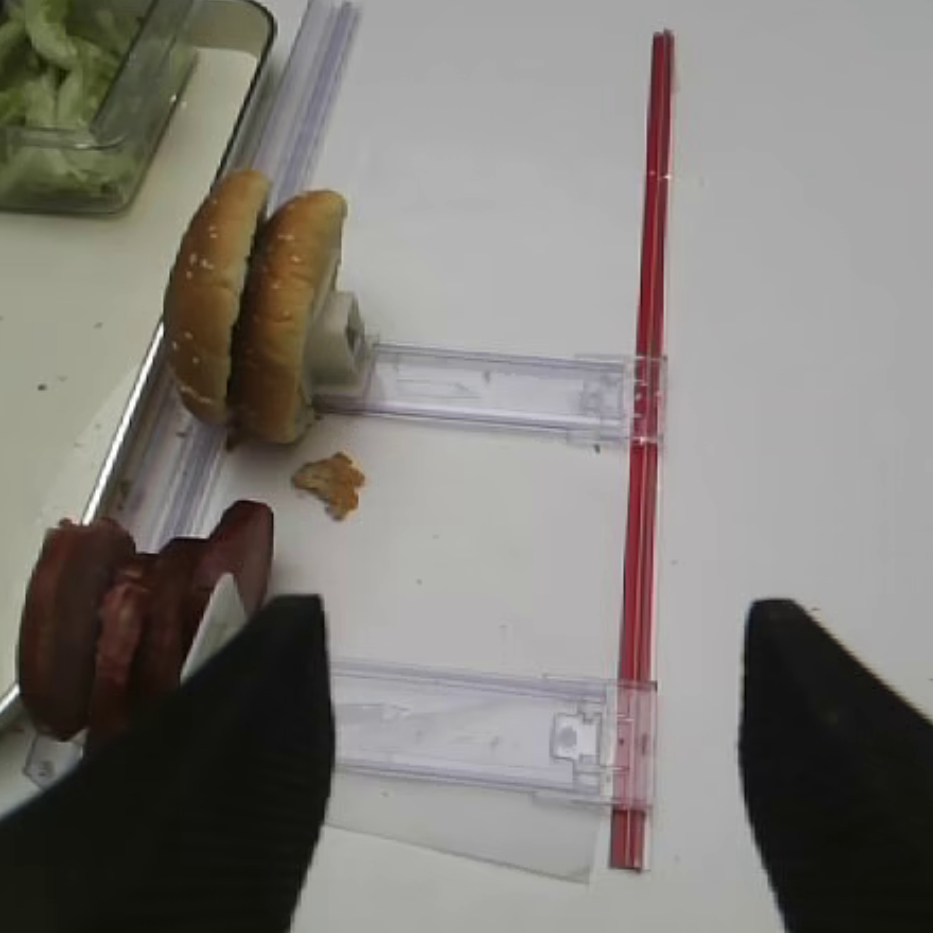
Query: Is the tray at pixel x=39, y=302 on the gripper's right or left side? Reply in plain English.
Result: Aligning the TCP with the tray at pixel x=39, y=302 requires a shift to the left.
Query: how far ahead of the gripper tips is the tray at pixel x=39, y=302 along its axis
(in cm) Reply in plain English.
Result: The approach depth from the fingertips to the tray at pixel x=39, y=302 is about 31.0 centimeters.
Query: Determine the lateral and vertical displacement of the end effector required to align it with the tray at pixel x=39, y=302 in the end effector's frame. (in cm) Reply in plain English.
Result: The alignment correction needed for the tray at pixel x=39, y=302 in the gripper's own frame is 20.0 centimeters to the left and 4.8 centimeters down.
